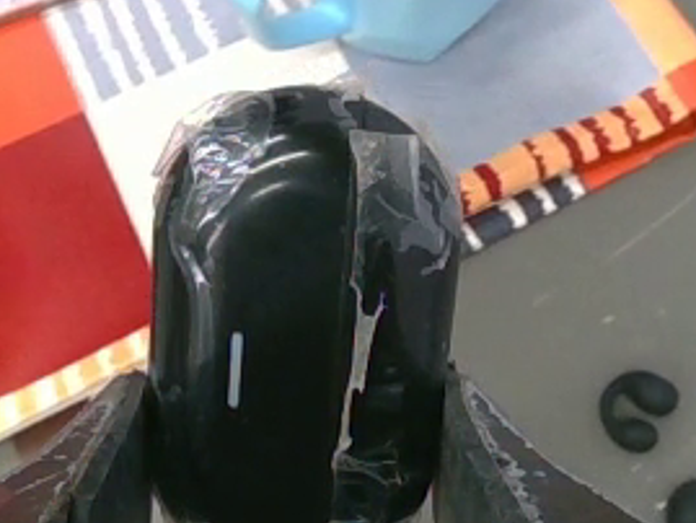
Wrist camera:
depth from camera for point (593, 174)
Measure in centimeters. About 36.5 cm
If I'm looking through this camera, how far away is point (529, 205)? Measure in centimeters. About 36.1 cm
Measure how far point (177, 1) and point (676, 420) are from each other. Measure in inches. About 9.4 in
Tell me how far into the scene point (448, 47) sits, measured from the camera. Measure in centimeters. About 38.3 cm
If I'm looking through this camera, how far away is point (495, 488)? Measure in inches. About 4.0 in
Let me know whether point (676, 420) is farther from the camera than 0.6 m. No
